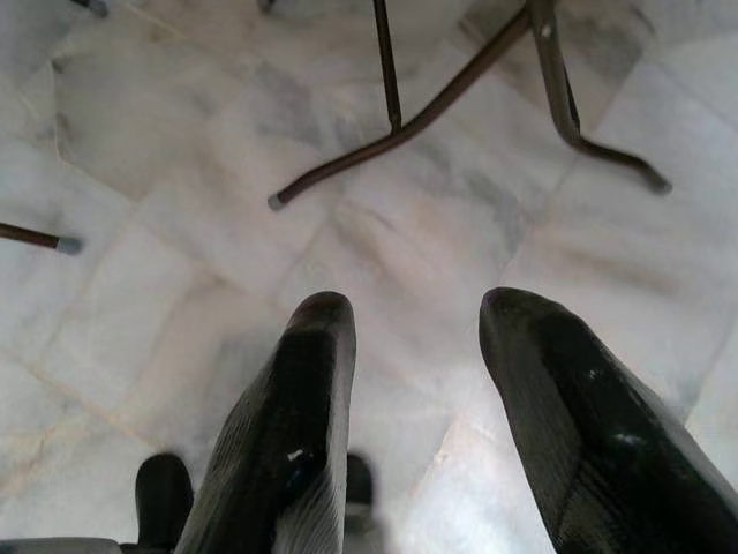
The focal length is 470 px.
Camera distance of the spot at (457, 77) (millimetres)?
Somewhere near 525 mm.
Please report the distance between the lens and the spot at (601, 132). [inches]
It's 32.2 in away.
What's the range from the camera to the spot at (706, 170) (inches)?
Its depth is about 31.8 in.
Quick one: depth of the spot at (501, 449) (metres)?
Its depth is about 0.646 m.
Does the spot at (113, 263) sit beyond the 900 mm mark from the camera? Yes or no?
no
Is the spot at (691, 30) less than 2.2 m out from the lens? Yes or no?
yes
